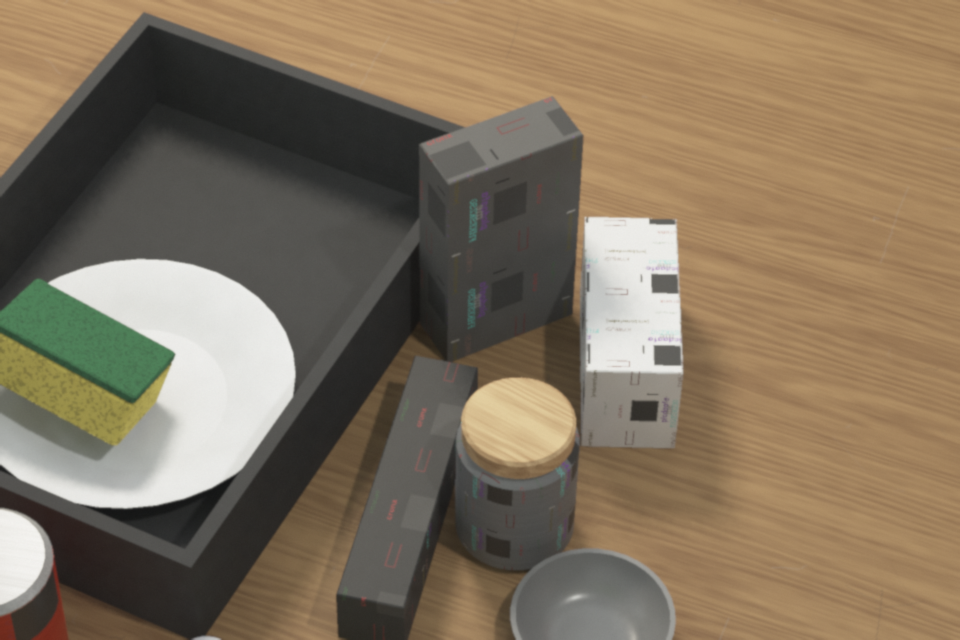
**Question:** In this photo, does the jar at column 516, row 473 lie less than 8 ft from the point the shot was taken from?
1) Yes
2) No
**Answer:** 1

**Question:** In this photo, does pixel column 726, row 28 lie less than 4 ft from the point the shot was taken from?
1) Yes
2) No
**Answer:** 2

**Question:** In this photo, does pixel column 181, row 282 lie less than 10 ft from the point the shot was taken from?
1) No
2) Yes
**Answer:** 2

**Question:** In this photo, does the box at column 630, row 333 lie less than 7.7 ft from the point the shot was taken from?
1) Yes
2) No
**Answer:** 1

**Question:** In this photo, does pixel column 572, row 171 lie less than 3.4 ft from the point the shot was taken from?
1) No
2) Yes
**Answer:** 1

**Question:** In this photo, does the sponge at column 79, row 362 lie less than 8 ft from the point the shot was taken from?
1) Yes
2) No
**Answer:** 1

**Question:** Between pixel column 572, row 171 and the box at column 630, row 333, how far is it?
1) 0.3 ft
2) 0.7 ft
**Answer:** 1

**Question:** How far away does pixel column 199, row 454 sit from the point where this was shot?
1) 5.2 ft
2) 8.9 ft
**Answer:** 1

